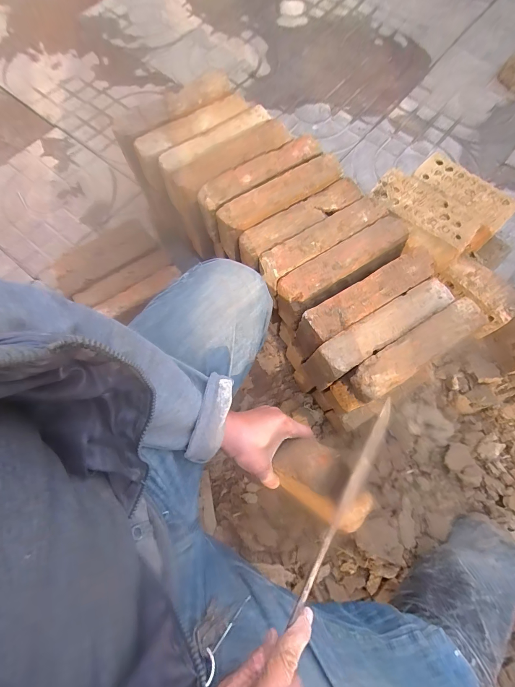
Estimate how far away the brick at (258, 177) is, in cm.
62.9
